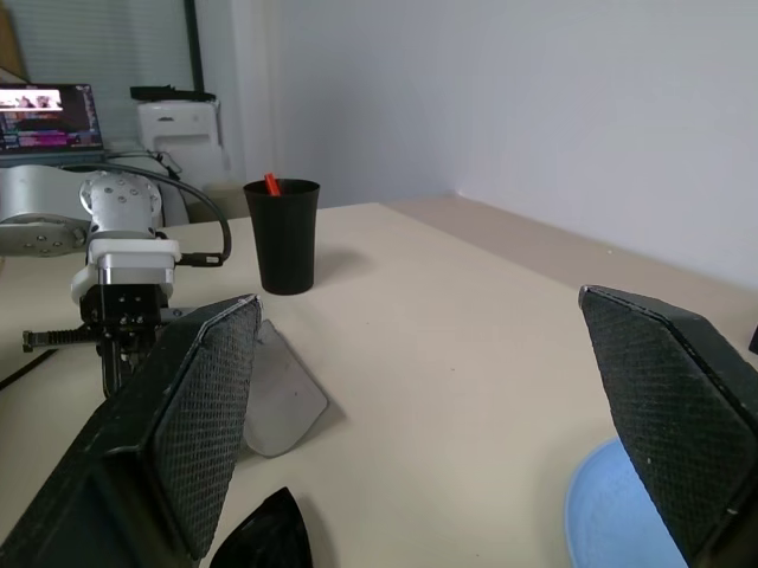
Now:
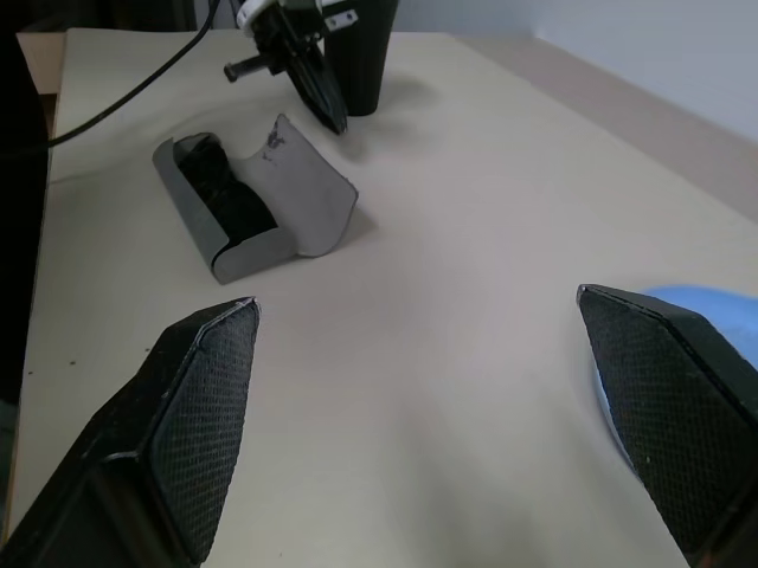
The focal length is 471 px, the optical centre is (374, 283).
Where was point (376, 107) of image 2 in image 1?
[311, 284]
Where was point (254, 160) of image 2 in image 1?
hidden
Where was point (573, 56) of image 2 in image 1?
[489, 207]
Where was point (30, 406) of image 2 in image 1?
out of view
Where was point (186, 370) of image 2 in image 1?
on the gripper
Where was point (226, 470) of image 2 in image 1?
on the gripper
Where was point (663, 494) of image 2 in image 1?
on the gripper
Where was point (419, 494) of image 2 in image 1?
out of view
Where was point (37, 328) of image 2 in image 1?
out of view
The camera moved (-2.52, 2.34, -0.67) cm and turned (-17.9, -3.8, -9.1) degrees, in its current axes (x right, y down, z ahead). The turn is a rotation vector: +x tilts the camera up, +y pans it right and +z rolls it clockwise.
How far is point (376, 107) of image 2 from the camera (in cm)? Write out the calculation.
Same point in image 1: (311, 284)
Lens distortion: small
With the camera's turn undone = (311, 284) rotated by (17.9, 3.8, 9.1) degrees = (353, 125)
Shift in x = 353 - 376 = -23 px
Pixels from centre = 353 - 374 = -21 px
Depth = (focal length * move right - pixels from centre * move ahead) / shift = (471 * (-2.52) - (-21) * (-0.67)) / (-23) = (-1186.92 - 14.07) / (-23) = -1200.99 / (-23) = 52.2 cm
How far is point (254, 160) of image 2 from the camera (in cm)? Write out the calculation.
Same point in image 1: hidden, so can't triangulate
Depth by eye: about 41.0 cm
